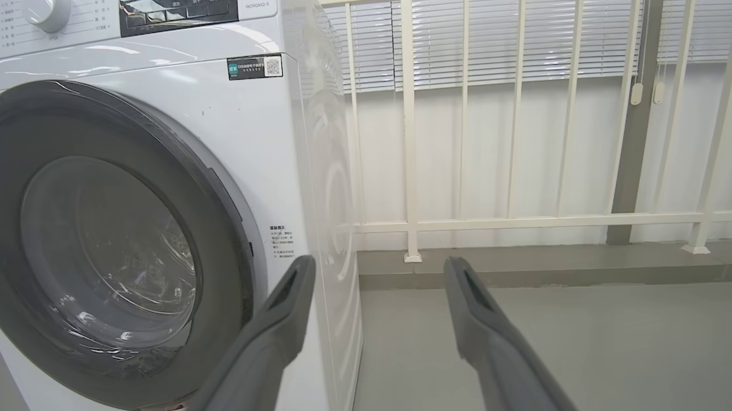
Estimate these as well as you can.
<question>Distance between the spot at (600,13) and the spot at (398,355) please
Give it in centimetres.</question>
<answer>142.5</answer>
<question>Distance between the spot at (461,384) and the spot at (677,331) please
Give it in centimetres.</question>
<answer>69.7</answer>
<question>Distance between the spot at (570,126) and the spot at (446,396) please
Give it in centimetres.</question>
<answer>114.0</answer>
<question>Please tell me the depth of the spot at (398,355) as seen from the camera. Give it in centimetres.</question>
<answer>90.2</answer>
